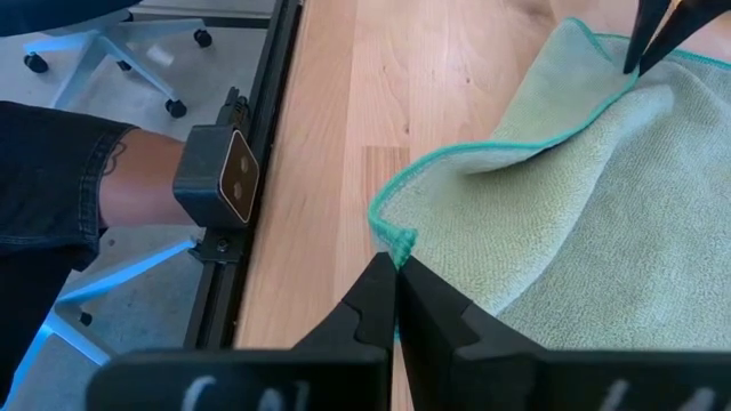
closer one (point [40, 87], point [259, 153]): point [259, 153]
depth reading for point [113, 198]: 19 inches
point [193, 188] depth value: 7 inches
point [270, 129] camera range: 11 inches
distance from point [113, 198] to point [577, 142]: 21 inches
